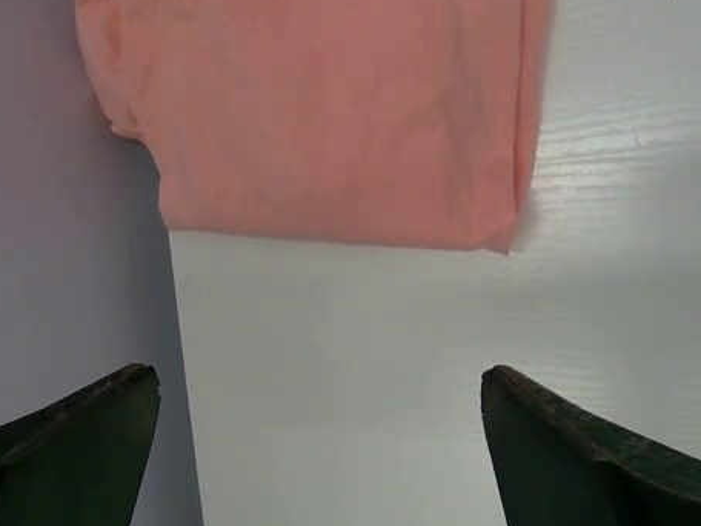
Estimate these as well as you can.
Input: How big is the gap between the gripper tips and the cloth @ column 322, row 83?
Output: 17.3 cm.
